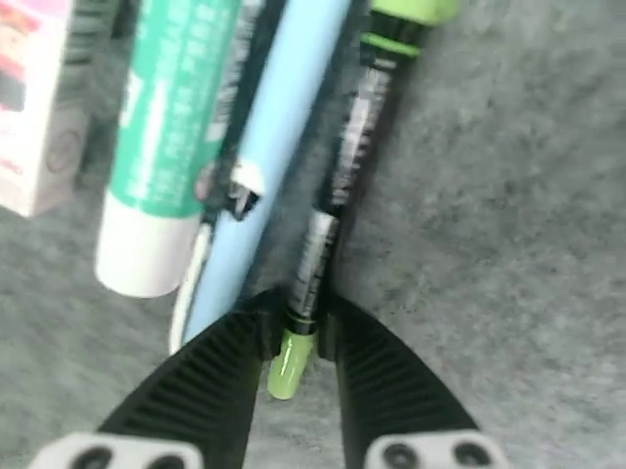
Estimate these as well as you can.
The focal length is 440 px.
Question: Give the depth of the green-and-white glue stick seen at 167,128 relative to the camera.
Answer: ~82 mm

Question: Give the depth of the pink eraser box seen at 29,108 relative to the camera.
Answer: ~85 mm

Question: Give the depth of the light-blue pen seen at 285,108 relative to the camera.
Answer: ~87 mm

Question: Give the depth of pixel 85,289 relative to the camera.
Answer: ~123 mm

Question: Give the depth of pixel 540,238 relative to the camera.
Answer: ~107 mm

